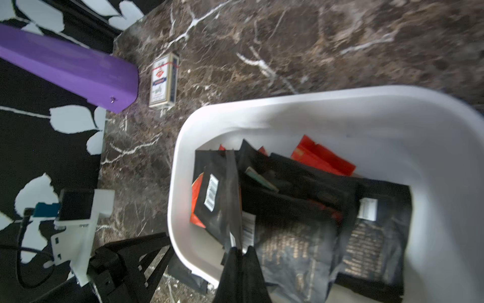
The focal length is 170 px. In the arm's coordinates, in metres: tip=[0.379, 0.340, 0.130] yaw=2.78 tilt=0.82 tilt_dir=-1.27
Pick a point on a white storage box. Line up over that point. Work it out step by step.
White storage box: at (409, 135)
Going straight down, the gripper lands at: (274, 231)
Offset right in the image: about 0.096 m
Offset up in the image: about 0.072 m
Image right, in the arm's axes = (cos(yaw), sin(yaw)) = (cos(2.78), sin(2.78)) = (-0.935, 0.354)
Image up, in the arm's axes = (-sin(yaw), cos(yaw)) = (-0.354, -0.935)
Move = offset right * image right + offset up * image up = 0.096 * (-0.935, 0.354) + 0.072 * (-0.354, -0.935) = (-0.115, -0.033) m
Goal = tip + move = (0.379, 0.340) + (-0.115, -0.033) = (0.264, 0.307) m
Length of the move = sqrt((-0.115)^2 + (-0.033)^2) = 0.120 m
Lined up already (within 0.02 m)? 0.120 >= 0.02, so no
